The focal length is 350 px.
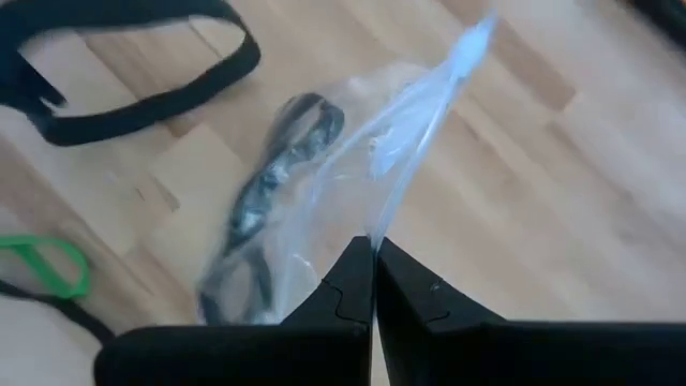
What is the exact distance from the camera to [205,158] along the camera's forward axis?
212mm

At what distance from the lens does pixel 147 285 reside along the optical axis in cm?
19.4

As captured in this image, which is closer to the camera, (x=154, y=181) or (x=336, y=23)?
(x=154, y=181)

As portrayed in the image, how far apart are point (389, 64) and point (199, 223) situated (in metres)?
0.163

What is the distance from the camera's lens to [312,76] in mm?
232

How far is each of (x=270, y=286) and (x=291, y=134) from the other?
9.5cm

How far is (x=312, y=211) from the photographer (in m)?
0.221

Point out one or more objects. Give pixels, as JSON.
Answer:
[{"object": "clear plastic bag", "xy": [354, 139]}, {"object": "green rubber band", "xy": [43, 263]}]

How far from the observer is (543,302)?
8.84 inches

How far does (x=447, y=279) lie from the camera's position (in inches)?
8.62

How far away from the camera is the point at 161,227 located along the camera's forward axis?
20.1 cm

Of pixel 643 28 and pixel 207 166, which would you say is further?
pixel 643 28

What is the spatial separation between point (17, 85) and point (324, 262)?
163mm

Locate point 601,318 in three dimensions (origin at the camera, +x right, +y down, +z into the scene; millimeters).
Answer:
(174, 84, 228)

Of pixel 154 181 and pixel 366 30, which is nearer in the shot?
pixel 154 181

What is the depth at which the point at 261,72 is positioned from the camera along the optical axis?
228 millimetres

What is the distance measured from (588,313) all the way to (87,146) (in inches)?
13.09

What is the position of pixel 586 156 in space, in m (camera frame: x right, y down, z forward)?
(0.180, -0.027, 0.251)
